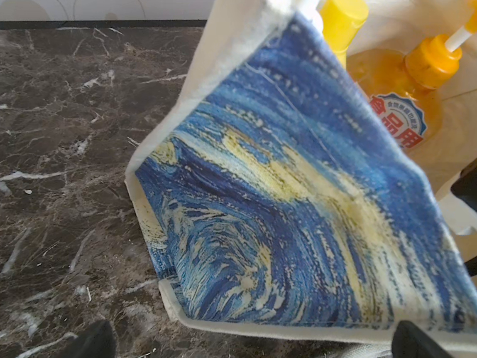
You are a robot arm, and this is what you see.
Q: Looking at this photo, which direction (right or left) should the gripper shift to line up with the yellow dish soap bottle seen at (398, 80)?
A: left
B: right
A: B
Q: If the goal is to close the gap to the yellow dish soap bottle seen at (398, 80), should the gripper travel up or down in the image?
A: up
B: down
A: A
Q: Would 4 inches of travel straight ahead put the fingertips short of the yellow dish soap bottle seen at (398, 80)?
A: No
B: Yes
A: B
